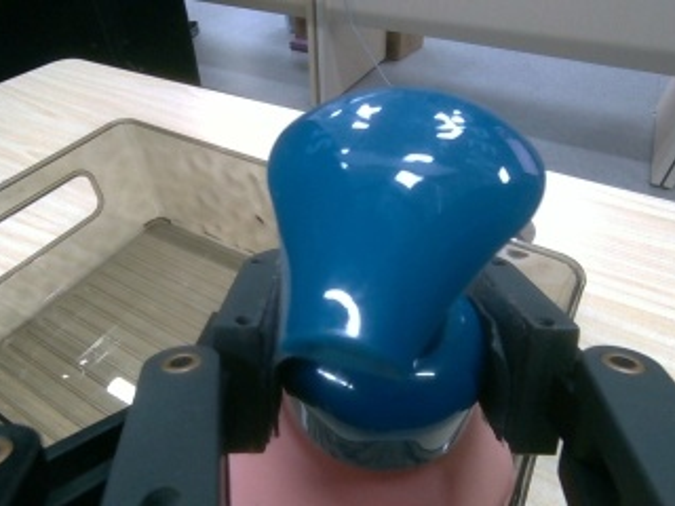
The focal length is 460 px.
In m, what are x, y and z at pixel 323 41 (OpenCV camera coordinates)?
(-0.048, -0.736, 1.585)

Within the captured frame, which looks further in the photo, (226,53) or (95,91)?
(226,53)

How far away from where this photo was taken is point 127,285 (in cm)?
27.7

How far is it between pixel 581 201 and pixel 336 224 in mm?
322

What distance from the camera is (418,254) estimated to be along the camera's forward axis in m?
0.06

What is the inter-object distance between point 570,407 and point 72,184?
38.3 centimetres

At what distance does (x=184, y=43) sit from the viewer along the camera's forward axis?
1.30m

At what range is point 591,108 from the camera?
183.0 cm

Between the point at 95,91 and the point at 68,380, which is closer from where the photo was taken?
the point at 68,380

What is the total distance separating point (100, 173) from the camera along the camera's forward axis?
26.8cm

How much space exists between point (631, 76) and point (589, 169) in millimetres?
827

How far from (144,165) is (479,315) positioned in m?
0.26

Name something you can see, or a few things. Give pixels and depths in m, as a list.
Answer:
- glossy blue knob-shaped handle (401, 211): 0.064 m

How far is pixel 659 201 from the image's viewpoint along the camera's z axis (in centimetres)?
33.3

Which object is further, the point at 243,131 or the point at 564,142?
the point at 564,142

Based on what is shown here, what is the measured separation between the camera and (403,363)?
0.216ft

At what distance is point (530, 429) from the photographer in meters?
0.07

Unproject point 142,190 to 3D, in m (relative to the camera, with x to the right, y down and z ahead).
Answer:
(-0.128, -0.041, 0.297)
